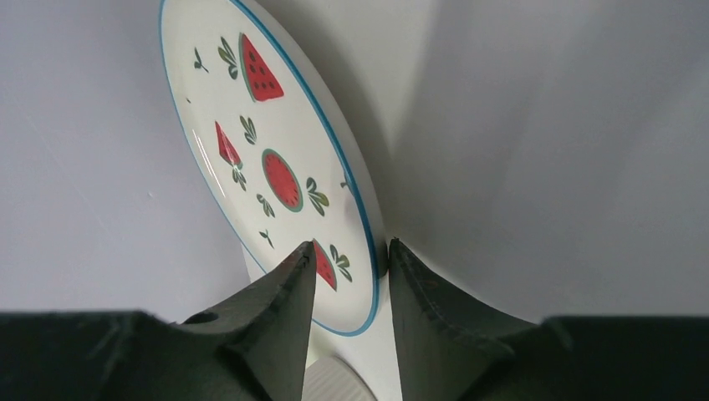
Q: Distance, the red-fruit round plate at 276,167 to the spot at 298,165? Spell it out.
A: one inch
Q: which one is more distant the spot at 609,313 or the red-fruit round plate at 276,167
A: the red-fruit round plate at 276,167
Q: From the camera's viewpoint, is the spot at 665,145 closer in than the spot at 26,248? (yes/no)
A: yes
